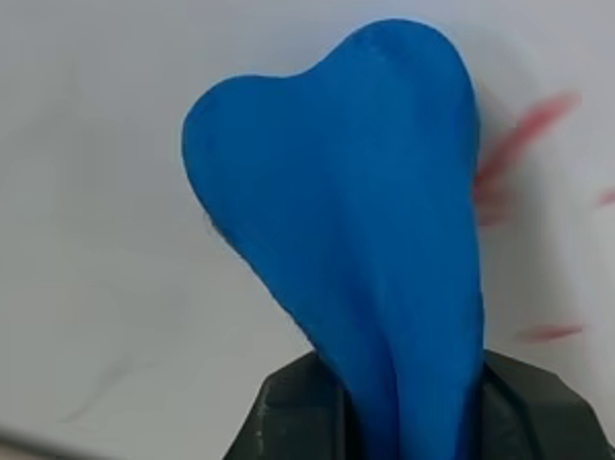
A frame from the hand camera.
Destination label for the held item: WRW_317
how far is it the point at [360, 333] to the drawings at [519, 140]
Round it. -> Roughly 4 centimetres
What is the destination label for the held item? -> WRW_317
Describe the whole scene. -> A smooth blue object with two rounded lobes at its top is held between dark gripper fingers at the bottom of the view. Behind it is a pale whitish surface with a few red marks on the right and faint grey smudges on the left.
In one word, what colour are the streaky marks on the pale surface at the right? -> Red
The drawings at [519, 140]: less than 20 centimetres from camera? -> Yes
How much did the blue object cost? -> The photo doesn't show what the blue object cost, so I can't tell.
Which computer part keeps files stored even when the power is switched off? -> The storage drive
